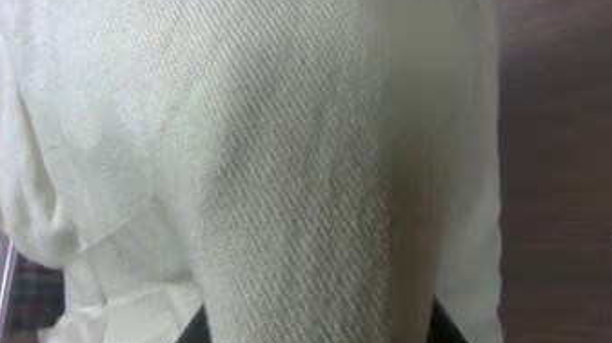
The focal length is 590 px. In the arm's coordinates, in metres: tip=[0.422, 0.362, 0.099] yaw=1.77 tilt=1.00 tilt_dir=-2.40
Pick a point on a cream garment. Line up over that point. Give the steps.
Cream garment: at (235, 19)
Spot straight below the gripper: (555, 322)
Gap right in the picture ≈ 0.008 m, ignoring height (the point only appears left of the landing spot because of the viewpoint)
Gap up in the picture ≈ 0.037 m
Picture right, in the arm's axes = (cos(yaw), sin(yaw)) = (cos(1.77), sin(1.77)) = (-0.198, 0.980)
Picture up, in the arm's axes = (-sin(yaw), cos(yaw)) = (-0.980, -0.198)
Move = gap right × picture right + gap up × picture up = 0.008 × (-0.198, 0.980) + 0.037 × (-0.980, -0.198) = (-0.038, 0.001) m
Goal = tip + move = (0.422, 0.362) + (-0.038, 0.001) = (0.384, 0.363) m
Distance to move = √((-0.038)² + 0.001²) = 0.038 m
Lined up to begin with (within 0.02 m)? 0.038 ≥ 0.02, so no
